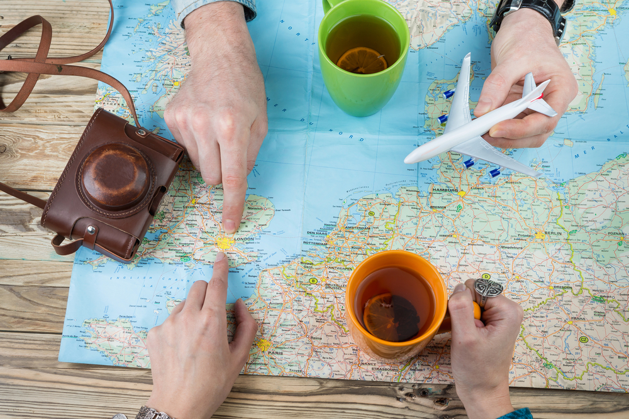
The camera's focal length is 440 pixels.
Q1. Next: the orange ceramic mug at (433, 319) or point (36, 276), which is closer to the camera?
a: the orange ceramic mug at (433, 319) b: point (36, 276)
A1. a

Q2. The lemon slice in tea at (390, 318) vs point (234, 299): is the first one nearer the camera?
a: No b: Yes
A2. b

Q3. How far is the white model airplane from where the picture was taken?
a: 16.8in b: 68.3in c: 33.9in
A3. a

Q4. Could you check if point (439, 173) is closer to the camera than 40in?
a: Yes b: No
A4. a

